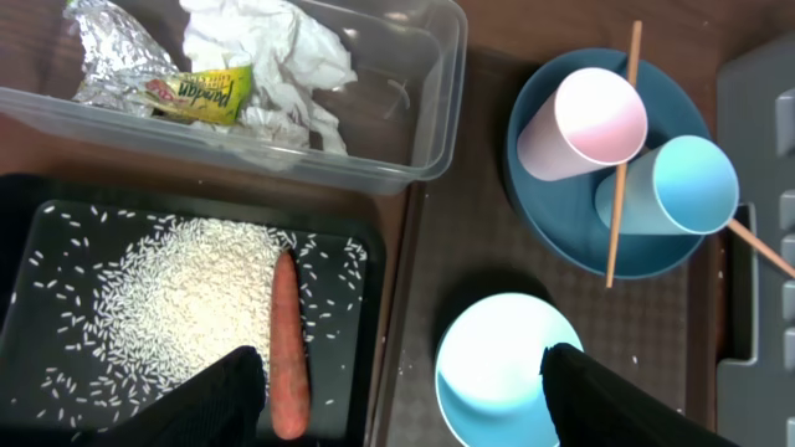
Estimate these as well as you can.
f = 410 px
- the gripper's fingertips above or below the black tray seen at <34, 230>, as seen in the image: below
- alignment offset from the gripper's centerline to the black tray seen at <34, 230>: left by 0.27 m, down by 0.06 m
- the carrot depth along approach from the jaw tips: 0.14 m
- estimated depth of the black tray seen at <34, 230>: 0.29 m
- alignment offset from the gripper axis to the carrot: left by 0.08 m, down by 0.15 m
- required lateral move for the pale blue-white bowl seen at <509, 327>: right
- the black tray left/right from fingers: left by 0.27 m
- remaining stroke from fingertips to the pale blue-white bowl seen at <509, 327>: 0.20 m
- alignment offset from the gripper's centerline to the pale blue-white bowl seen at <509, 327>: right by 0.09 m, down by 0.15 m
